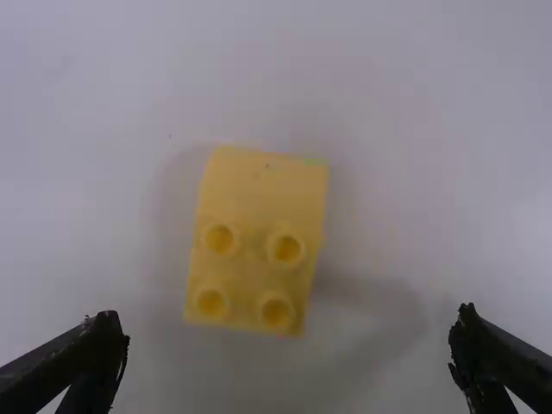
- How far forward must the end effector still travel before its fingertips draw even with the yellow studded block? Use a full sentence.
- In the gripper's forward direction, the gap from the tips to the yellow studded block measures 0.7 centimeters.
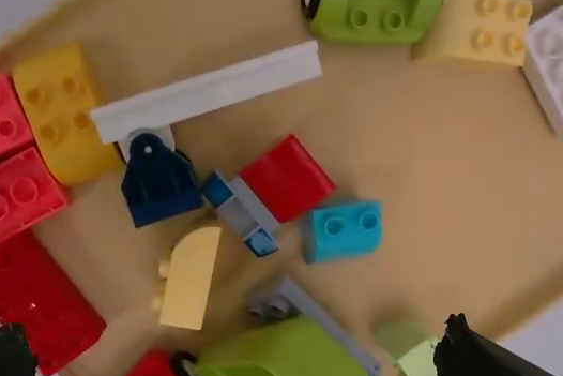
- How far forward must the end effector still travel before its fingertips draw even with the blue block at (x=338, y=231)? Use a full sentence.
- In the gripper's forward direction, the gap from the tips to the blue block at (x=338, y=231) measures 9.8 centimeters.
